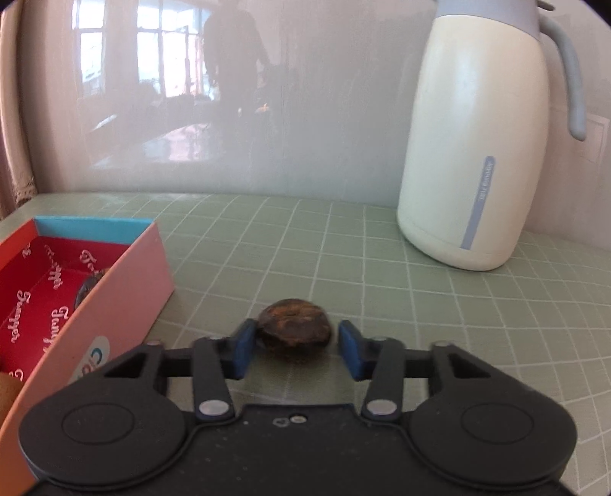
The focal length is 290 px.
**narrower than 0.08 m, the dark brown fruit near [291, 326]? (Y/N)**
Y

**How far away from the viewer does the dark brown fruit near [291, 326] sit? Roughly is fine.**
~13 cm

